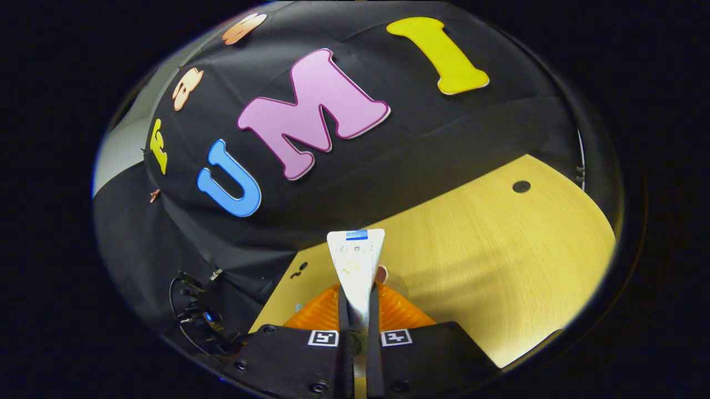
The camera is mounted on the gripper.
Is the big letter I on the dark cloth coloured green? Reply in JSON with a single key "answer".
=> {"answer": "no"}
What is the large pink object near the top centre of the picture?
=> A letter M
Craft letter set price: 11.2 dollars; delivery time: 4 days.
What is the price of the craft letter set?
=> 11.2 dollars
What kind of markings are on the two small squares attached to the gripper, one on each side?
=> Black-and-white square marker codes
Estimate the distance from the camera to the point located at (355, 257). (Unit: cm)
=> 11.7
